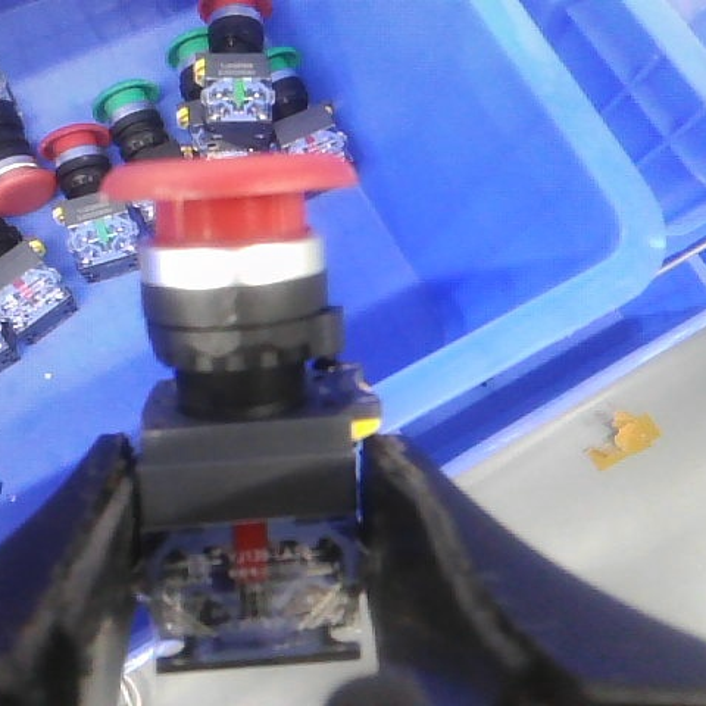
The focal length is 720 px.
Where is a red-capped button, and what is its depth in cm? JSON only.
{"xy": [246, 199], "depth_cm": 9.7}
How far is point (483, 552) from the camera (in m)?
0.078
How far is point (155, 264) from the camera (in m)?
0.101
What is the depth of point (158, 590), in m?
0.107
